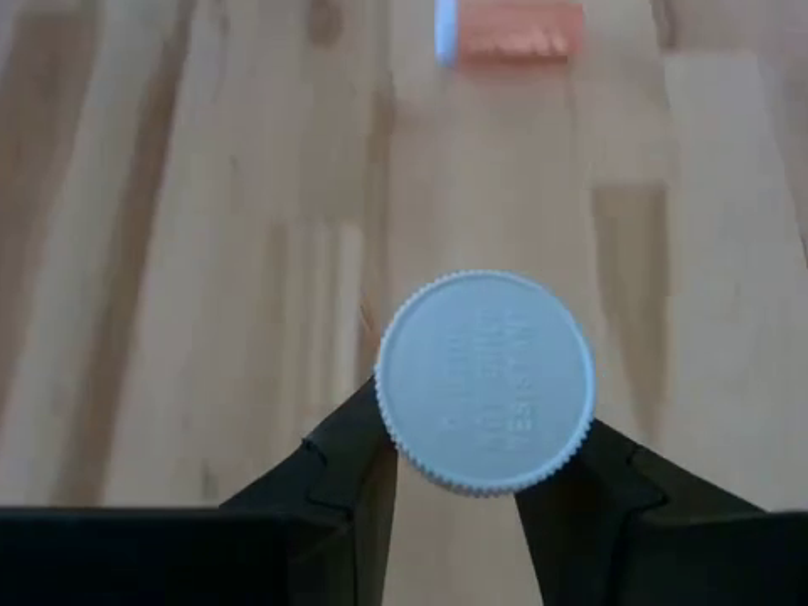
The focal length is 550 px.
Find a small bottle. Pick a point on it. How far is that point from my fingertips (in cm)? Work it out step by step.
Where the fingertips would meet: at (461, 403), depth: about 11.0 cm
Small bottle: at (487, 32), depth: about 24.0 cm
Ahead = object depth - fingertip depth = 24.0 - 11.0 = 13.0 cm
Right of the fingertips: about 2.4 cm
Down from the fingertips: about -14.1 cm
Distance = sqrt(ahead^2 + right^2 + down^2) = sqrt(13.0^2 + 2.4^2 + (-14.1)^2) = 19.3 cm
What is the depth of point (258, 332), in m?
0.212
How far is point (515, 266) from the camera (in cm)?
21.8
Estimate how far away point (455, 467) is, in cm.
6.6
